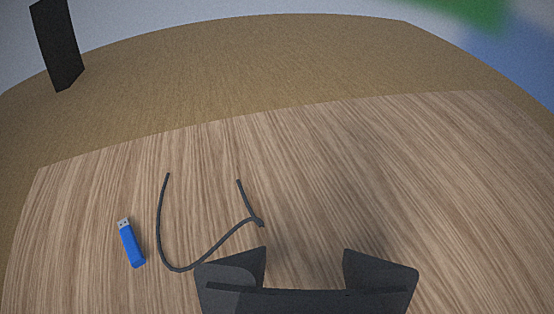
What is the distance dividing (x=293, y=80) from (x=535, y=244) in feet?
5.993

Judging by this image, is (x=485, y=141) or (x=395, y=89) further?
(x=395, y=89)

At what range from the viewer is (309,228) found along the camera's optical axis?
0.210 meters

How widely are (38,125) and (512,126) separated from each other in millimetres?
3012

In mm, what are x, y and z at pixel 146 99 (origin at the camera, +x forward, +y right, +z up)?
(1693, -1004, 447)

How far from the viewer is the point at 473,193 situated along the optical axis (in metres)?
0.231

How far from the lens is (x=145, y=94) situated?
1.747 metres

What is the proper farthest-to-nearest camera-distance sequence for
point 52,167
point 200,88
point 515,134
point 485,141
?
point 200,88 → point 515,134 → point 485,141 → point 52,167

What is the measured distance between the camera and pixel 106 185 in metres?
0.244

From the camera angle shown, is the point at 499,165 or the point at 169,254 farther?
the point at 499,165

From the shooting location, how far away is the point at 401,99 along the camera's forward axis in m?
0.384

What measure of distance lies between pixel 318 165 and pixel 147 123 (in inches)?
59.04

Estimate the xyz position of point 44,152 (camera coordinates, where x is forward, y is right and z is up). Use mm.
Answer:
(1276, -1739, 55)

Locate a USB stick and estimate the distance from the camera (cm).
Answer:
[131, 244], 18.3 cm

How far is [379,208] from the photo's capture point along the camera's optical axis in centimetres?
22.3

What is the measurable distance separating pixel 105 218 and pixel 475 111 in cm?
62.0

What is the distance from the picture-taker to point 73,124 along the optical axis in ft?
4.939

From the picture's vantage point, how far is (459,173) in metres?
0.255
